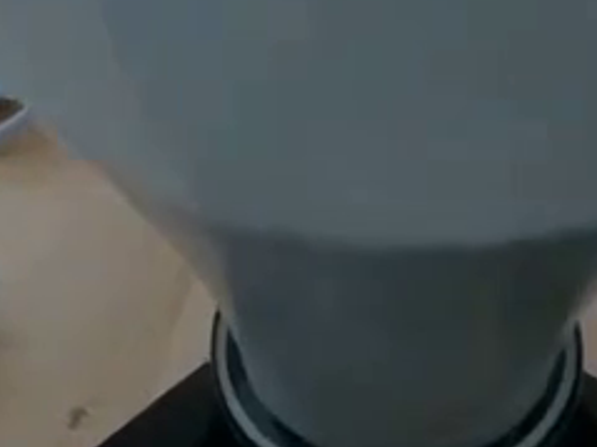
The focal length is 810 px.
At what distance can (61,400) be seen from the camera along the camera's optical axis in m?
0.177

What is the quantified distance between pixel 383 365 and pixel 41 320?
0.494 ft

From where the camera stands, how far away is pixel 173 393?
9.3 centimetres

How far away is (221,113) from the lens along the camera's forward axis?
45 millimetres

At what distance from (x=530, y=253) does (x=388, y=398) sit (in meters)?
0.024

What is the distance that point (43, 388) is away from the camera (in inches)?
7.11

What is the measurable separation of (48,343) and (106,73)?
0.158 meters

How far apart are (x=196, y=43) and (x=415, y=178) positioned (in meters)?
0.014

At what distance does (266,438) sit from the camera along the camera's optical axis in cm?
8.1

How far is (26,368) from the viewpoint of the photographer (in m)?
0.186

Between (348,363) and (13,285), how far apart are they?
0.163m

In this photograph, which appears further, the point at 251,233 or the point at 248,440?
the point at 248,440

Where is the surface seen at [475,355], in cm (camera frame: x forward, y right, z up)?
(6.3, 1.4, -1.0)

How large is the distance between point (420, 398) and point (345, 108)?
33 mm

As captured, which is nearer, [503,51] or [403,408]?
[503,51]

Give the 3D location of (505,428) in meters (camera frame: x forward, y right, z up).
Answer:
(0.079, 0.021, -0.020)

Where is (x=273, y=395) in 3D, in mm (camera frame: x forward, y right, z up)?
(78, -2, -17)

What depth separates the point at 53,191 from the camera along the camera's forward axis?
0.773 ft

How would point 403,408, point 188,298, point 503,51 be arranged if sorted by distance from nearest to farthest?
point 503,51 < point 403,408 < point 188,298

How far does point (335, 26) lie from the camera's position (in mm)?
41

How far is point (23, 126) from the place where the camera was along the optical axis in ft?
0.847

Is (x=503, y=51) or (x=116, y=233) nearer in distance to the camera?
(x=503, y=51)

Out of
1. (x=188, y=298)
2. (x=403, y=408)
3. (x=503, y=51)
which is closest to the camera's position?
(x=503, y=51)
